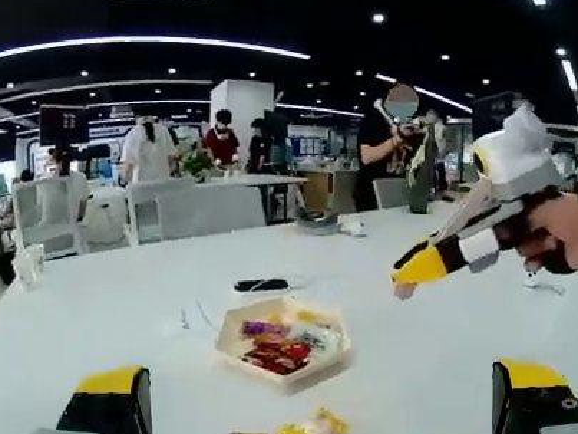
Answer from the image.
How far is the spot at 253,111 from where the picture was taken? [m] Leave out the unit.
5.833
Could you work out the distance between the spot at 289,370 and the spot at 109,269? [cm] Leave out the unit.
65.2
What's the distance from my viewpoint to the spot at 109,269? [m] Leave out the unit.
0.763
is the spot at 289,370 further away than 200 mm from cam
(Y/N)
Y.
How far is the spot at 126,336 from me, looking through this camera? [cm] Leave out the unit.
45.4
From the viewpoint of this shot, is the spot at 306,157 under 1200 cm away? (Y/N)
Y.
